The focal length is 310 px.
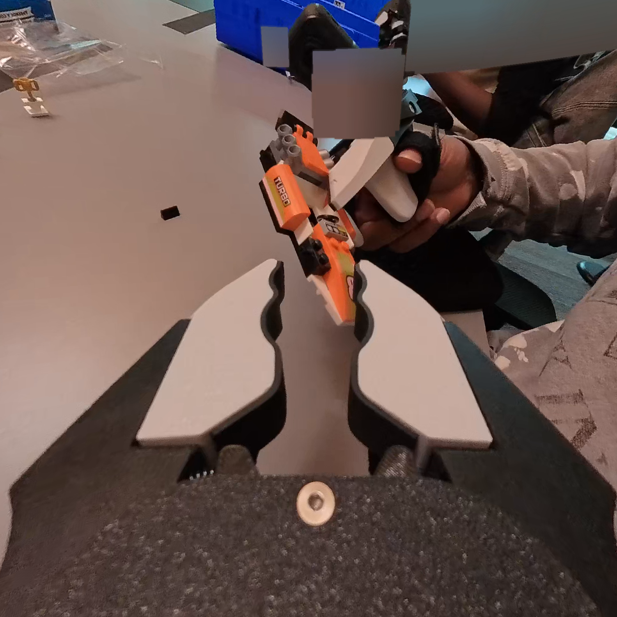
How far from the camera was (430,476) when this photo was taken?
0.066 m

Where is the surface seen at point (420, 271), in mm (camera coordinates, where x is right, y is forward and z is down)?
(114, 311, -39)

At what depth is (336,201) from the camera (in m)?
0.152

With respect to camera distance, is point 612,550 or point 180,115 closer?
point 612,550

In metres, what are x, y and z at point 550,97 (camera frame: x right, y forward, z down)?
(0.555, 0.660, -0.485)

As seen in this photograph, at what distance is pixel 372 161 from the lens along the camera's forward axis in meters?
0.159

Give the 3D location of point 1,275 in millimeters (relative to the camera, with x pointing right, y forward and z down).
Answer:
(-215, 229, -25)

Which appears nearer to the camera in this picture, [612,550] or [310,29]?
[612,550]

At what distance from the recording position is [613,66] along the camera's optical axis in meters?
0.582

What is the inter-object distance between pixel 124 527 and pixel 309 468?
17.5cm

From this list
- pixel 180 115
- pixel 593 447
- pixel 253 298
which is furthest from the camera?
pixel 180 115

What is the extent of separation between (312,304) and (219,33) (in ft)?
2.067

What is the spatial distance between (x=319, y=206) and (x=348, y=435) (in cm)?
15.8

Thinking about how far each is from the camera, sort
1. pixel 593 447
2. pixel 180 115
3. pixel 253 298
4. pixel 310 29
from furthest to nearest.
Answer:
1. pixel 180 115
2. pixel 310 29
3. pixel 593 447
4. pixel 253 298

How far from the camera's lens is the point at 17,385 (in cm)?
19.6

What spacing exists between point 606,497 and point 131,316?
0.291 metres

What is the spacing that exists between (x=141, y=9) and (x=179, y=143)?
19.30 inches

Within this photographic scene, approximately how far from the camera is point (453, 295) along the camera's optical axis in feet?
1.002

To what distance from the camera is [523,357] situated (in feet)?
0.820

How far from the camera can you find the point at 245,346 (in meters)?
0.085

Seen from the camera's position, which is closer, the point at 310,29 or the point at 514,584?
the point at 514,584

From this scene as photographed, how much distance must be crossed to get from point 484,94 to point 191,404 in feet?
2.950

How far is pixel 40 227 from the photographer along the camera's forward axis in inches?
10.17
